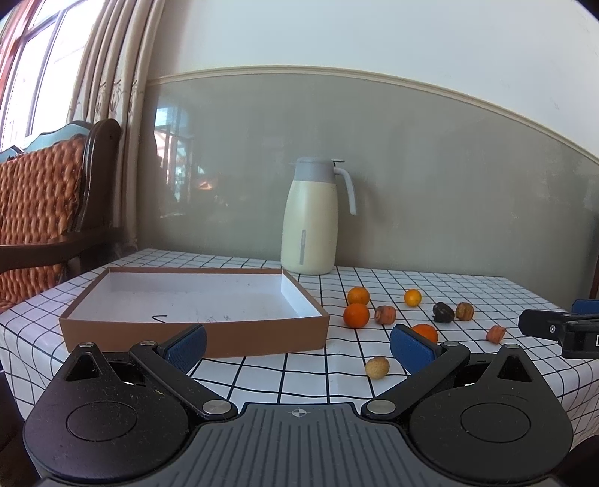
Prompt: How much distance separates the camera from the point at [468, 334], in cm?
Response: I'd estimate 38.3 cm.

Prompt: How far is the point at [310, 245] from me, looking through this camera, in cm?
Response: 63.8 cm or so.

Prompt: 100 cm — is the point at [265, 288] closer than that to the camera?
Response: Yes

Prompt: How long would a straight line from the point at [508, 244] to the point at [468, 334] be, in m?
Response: 0.593 m

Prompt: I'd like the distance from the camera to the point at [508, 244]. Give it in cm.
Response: About 75.3 cm.

